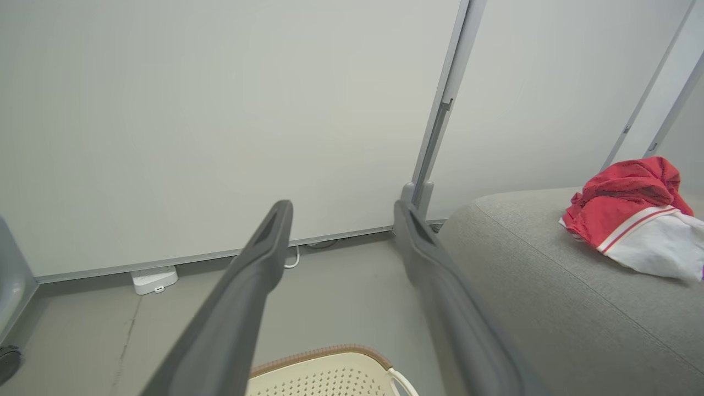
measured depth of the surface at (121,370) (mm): 473
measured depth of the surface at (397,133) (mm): 729
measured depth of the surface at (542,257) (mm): 423
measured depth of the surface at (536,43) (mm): 755
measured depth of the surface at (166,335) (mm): 546
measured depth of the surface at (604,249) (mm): 381
